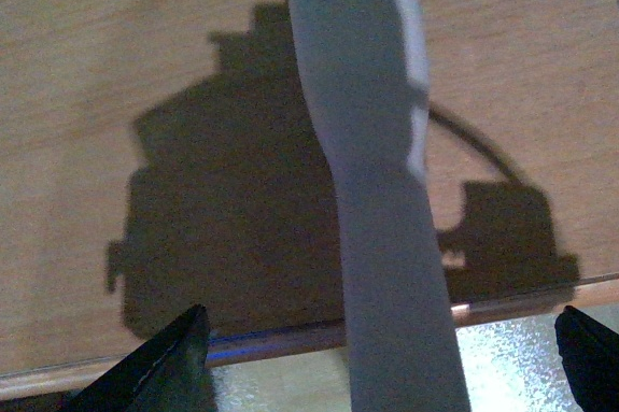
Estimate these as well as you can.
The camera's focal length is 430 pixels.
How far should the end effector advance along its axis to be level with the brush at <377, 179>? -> Close to 1.1 in.
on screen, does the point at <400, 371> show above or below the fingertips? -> The point at <400, 371> appears below the fingertips in the picture.
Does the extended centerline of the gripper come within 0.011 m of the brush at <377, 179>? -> no
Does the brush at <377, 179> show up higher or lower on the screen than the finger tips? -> The brush at <377, 179> is higher in the image.
